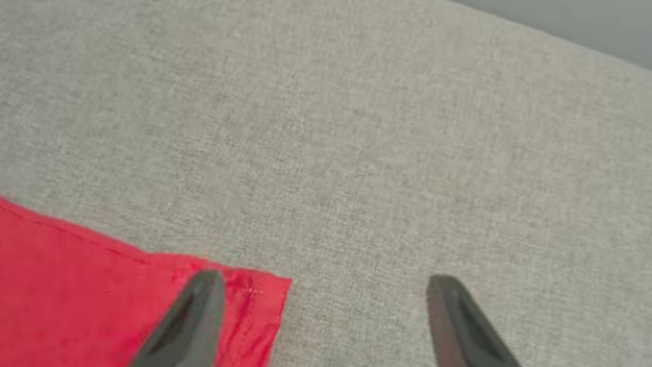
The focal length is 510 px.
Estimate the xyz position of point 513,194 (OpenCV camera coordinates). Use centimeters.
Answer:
(9.0, 0.6, 25.1)

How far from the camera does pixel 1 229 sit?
19.6 centimetres

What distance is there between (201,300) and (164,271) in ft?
0.380

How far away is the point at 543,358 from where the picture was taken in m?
0.219

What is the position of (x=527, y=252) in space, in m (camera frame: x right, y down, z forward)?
(0.093, 0.032, 0.239)

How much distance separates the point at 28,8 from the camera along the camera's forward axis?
24.8 centimetres

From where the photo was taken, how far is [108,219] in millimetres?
209

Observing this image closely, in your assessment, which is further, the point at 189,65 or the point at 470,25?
the point at 470,25

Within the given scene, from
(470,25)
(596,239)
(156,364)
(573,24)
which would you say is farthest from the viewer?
(573,24)

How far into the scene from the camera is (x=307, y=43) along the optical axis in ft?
0.892

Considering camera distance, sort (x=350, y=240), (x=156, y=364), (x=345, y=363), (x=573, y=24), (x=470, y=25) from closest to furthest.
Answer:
(x=156, y=364)
(x=345, y=363)
(x=350, y=240)
(x=470, y=25)
(x=573, y=24)

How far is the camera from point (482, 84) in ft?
0.923

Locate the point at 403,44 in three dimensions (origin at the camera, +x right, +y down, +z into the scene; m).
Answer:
(0.041, -0.074, 0.285)

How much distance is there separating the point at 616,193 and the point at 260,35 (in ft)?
0.644

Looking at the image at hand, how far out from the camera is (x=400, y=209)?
0.236m

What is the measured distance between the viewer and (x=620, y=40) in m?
0.471

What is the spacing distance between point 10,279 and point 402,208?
6.52 inches

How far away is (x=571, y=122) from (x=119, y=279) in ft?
0.780

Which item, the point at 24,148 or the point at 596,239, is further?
the point at 596,239

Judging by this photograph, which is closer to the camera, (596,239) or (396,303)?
(396,303)

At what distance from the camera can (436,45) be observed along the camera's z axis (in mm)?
289

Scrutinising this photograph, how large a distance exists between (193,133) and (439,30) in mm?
151

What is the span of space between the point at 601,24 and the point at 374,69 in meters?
0.298
